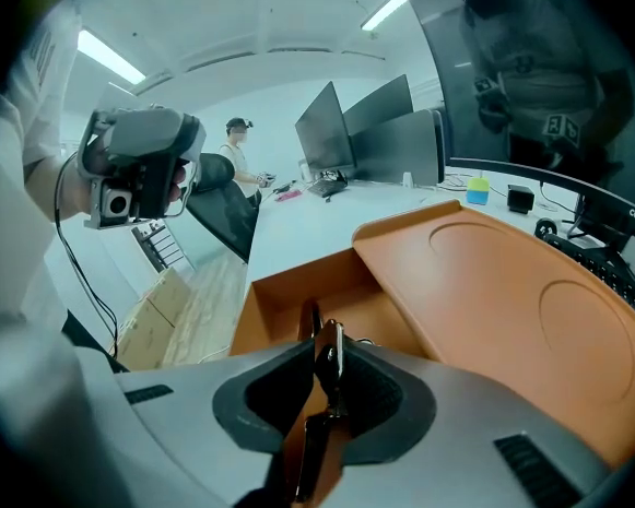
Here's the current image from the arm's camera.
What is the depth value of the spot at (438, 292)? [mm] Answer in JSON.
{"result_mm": 86}

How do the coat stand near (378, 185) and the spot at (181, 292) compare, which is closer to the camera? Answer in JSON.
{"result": null}

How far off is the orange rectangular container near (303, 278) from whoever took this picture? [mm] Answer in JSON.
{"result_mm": 170}

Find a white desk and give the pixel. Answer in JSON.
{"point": [303, 214]}

